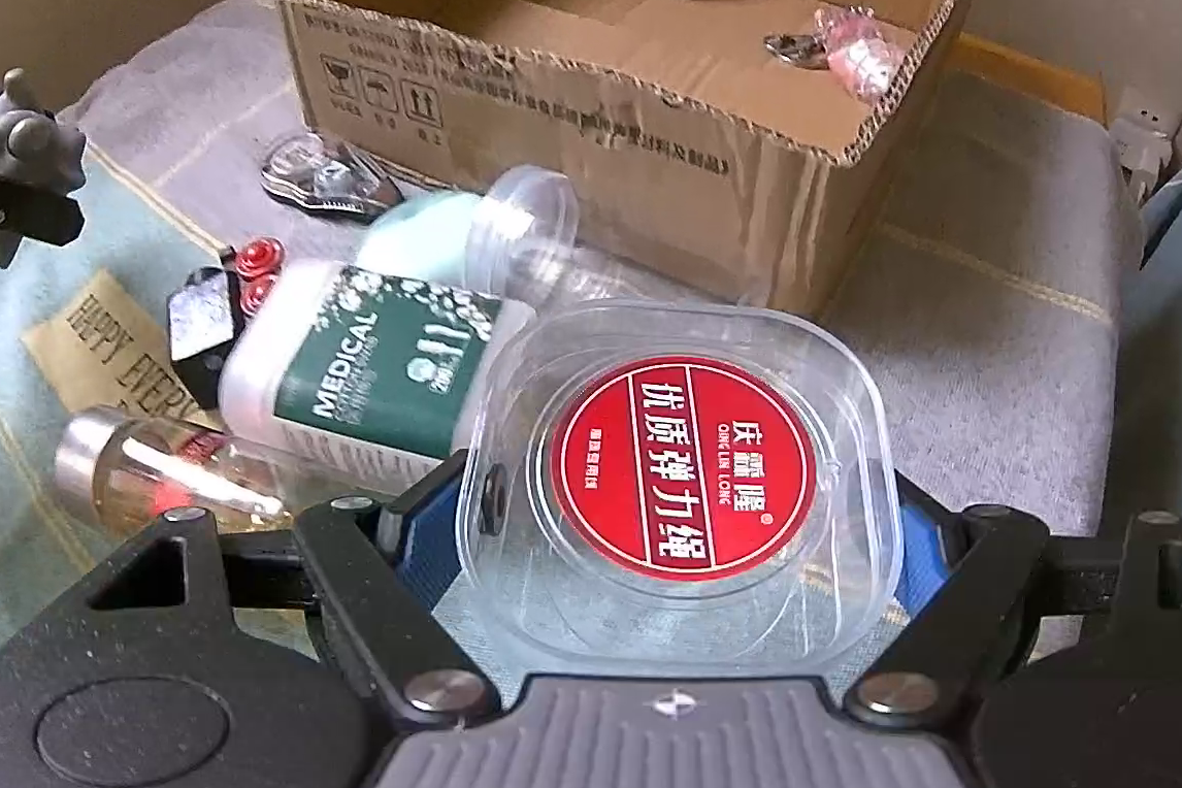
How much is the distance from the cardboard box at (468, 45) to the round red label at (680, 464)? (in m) 0.189 m
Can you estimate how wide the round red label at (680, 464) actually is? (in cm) 4.0 cm
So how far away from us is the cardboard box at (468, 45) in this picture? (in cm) 25.0 cm
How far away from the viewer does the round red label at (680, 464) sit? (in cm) 11.5 cm
